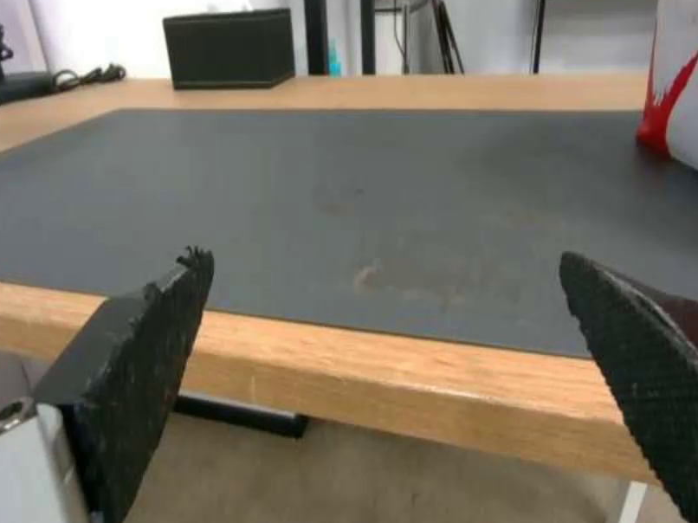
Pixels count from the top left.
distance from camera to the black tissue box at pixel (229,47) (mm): 741
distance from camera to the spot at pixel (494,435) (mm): 211
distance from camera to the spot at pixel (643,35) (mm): 2555
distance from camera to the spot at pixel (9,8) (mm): 930
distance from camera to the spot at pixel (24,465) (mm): 69
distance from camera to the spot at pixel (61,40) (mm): 974
